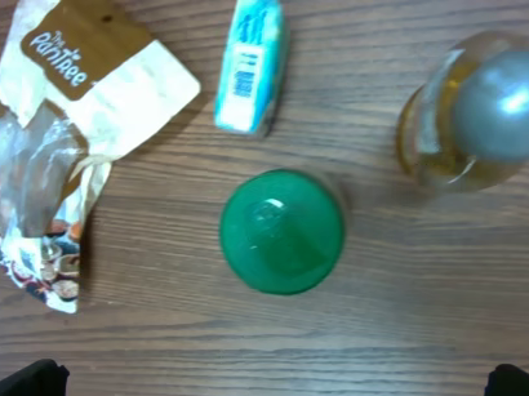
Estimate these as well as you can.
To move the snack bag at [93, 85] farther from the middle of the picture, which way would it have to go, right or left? left
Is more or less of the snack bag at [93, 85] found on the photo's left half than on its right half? more
